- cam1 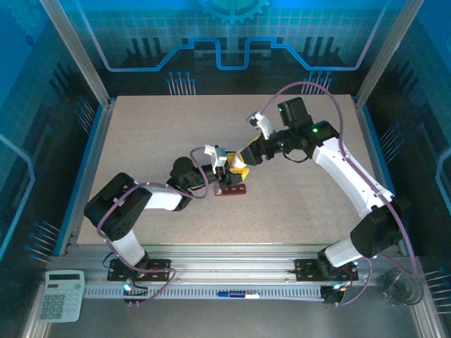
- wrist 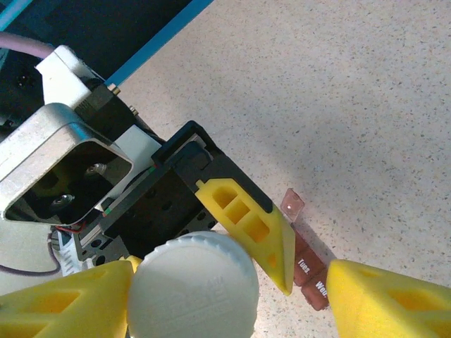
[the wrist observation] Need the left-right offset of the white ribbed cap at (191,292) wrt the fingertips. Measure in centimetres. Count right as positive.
-1.2
